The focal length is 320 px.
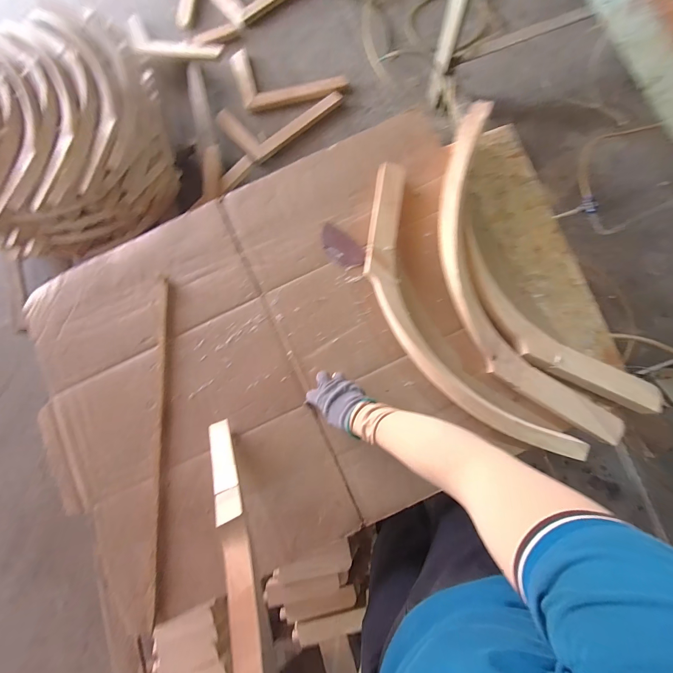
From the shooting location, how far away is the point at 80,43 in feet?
3.632

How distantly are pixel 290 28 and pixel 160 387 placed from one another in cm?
204.9

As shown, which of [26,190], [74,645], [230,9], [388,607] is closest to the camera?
[388,607]

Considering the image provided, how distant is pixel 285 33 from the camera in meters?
1.697

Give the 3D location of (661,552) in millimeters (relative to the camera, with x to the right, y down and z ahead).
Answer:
(174, 116, 173)

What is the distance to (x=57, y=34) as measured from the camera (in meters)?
1.118

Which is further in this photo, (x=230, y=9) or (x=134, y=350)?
(x=230, y=9)

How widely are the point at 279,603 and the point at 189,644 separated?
1.530 ft

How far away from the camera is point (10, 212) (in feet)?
3.283

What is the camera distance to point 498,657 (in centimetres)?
19.8

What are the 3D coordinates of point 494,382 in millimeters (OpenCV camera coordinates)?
(292, 85, 597)

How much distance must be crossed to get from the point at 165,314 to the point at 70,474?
0.367 meters

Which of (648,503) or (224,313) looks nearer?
(224,313)

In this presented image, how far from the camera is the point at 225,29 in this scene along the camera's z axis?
164.4cm

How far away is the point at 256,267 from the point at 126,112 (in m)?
0.887

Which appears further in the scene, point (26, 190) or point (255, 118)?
point (255, 118)

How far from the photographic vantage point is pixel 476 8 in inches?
59.83

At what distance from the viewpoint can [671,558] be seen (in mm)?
169

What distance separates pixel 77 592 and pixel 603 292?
2.484 metres

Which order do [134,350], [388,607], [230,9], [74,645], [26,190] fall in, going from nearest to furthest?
[388,607] < [134,350] < [26,190] < [74,645] < [230,9]

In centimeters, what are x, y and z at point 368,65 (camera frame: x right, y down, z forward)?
(15.3, -129.2, 154.1)

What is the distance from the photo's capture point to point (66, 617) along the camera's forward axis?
54.56 inches

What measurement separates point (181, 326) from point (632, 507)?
1630mm
